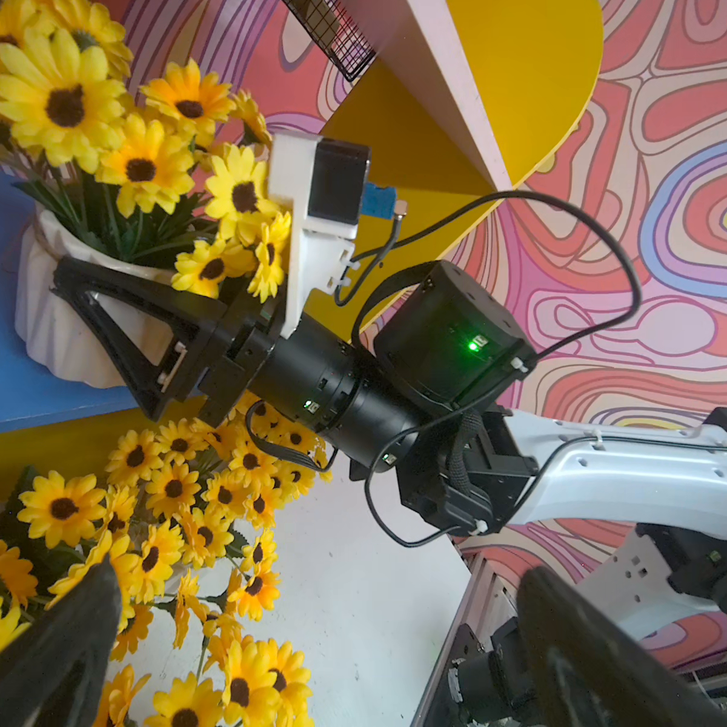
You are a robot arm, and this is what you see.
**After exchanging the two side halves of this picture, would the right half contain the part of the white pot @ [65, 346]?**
yes

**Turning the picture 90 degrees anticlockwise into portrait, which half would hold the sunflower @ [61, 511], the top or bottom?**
bottom

